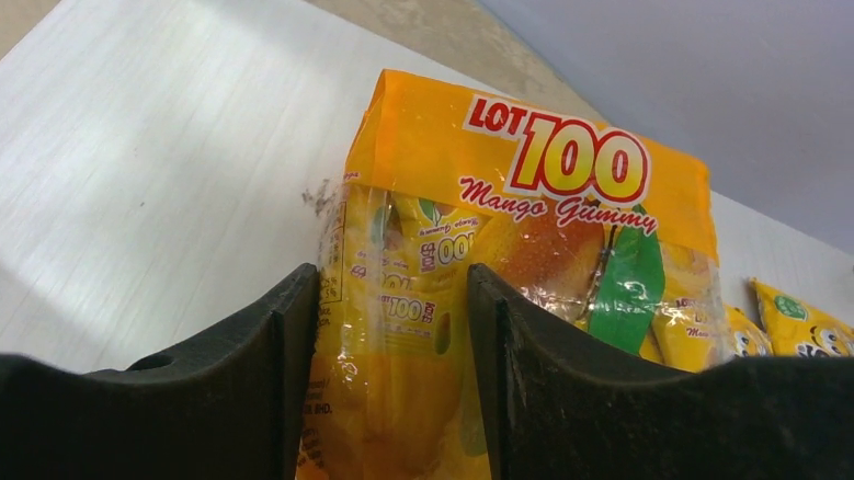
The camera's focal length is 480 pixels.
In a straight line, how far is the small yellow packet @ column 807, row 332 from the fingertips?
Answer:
~22.5 cm.
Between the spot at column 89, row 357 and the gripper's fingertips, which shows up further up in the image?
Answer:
The gripper's fingertips.
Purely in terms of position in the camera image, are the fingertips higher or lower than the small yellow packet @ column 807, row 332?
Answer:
Higher.
